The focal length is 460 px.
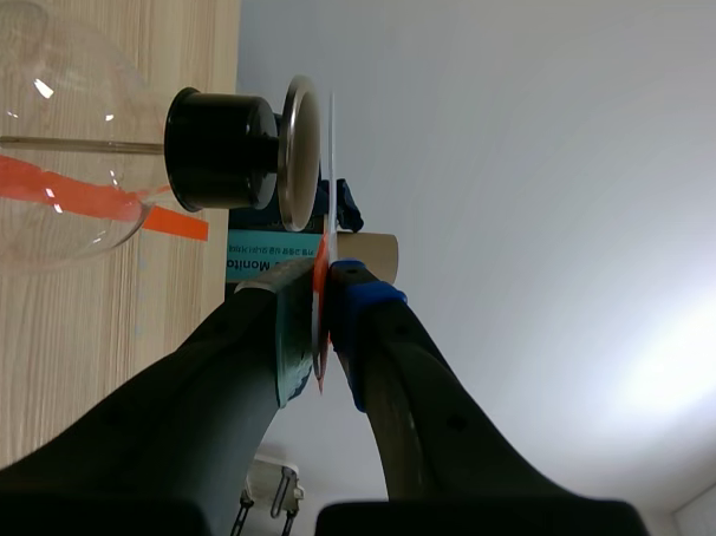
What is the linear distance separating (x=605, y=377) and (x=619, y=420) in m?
0.30

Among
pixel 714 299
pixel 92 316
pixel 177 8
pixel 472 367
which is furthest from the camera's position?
pixel 472 367

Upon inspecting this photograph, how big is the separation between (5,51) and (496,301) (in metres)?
1.28

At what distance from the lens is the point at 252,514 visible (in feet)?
7.86

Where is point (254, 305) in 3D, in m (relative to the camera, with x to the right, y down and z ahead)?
(-0.021, 0.008, 0.096)

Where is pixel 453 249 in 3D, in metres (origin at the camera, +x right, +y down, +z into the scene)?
(0.247, -0.048, 1.196)

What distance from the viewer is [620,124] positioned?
3.085 ft

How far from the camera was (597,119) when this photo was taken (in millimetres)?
939

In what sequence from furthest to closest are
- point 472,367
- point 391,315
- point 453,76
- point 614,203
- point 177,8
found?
point 472,367
point 614,203
point 453,76
point 177,8
point 391,315

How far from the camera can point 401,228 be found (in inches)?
45.84

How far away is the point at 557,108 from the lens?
93.1 cm

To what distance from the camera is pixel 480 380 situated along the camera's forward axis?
158.0 centimetres

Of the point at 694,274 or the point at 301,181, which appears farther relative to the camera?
the point at 694,274

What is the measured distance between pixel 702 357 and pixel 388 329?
1665 mm

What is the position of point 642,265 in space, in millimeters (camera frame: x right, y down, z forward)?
(733, -8, 1163)

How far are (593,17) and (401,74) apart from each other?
367mm

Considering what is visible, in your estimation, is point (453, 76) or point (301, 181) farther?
point (453, 76)

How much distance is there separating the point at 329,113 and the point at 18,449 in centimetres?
84.6

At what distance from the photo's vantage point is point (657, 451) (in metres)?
1.77

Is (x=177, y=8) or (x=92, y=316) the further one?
(x=177, y=8)

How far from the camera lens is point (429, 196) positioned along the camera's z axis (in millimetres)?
1094

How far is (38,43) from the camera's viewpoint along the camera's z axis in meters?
0.14

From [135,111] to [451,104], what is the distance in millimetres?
895
